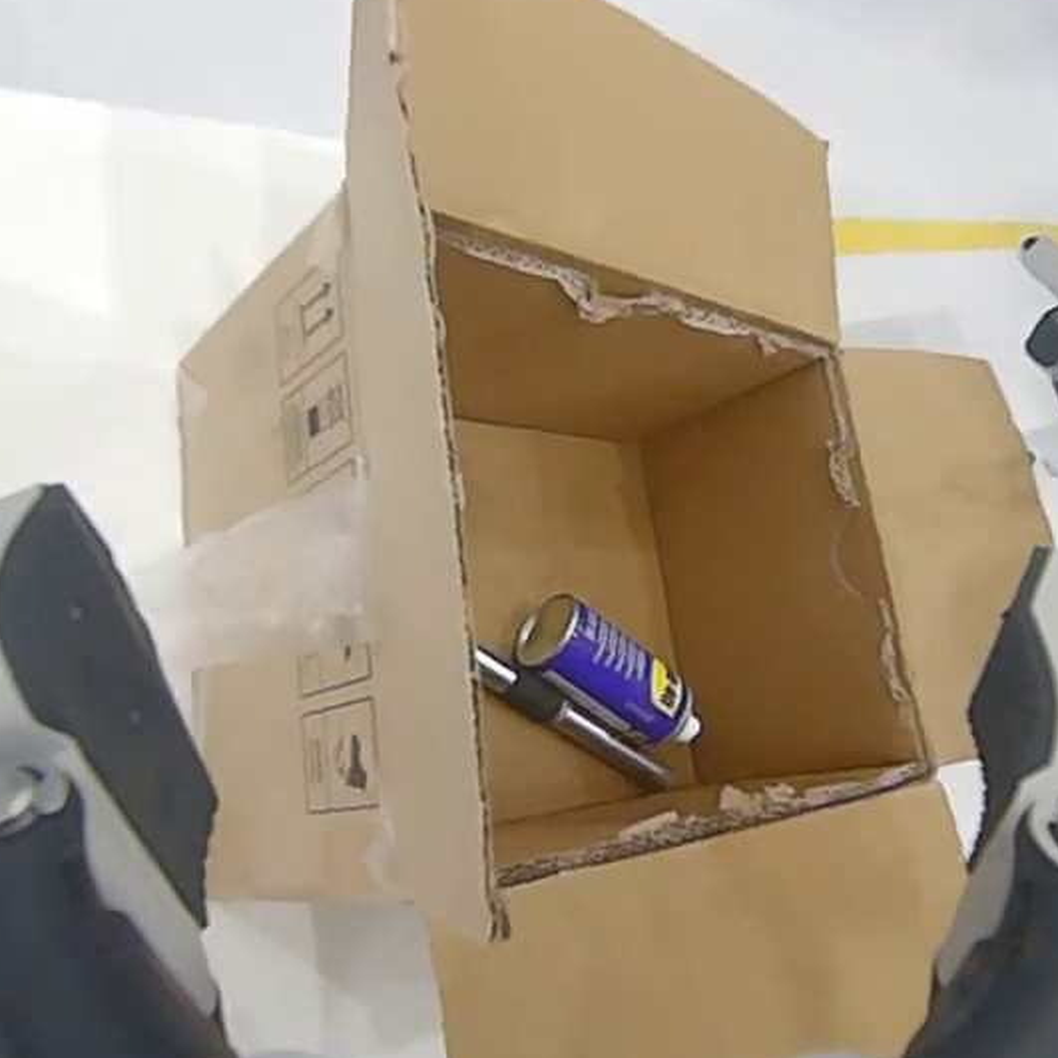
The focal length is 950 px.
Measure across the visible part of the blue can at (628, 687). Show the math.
Physical size ≈ 11.6 cm
Endpoints: (528, 615), (695, 735)
Size in the image = √((695 − 528)² + (735 − 615)²) = 206 px
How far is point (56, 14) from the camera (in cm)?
111.1
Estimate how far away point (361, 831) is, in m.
0.29
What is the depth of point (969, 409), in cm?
53.7
